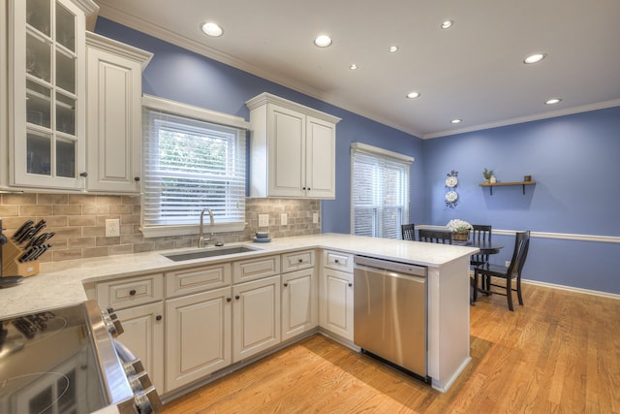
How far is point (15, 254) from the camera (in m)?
1.406
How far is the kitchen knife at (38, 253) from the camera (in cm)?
149.5
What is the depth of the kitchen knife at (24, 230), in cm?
149.8
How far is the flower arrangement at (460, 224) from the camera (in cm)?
368.0
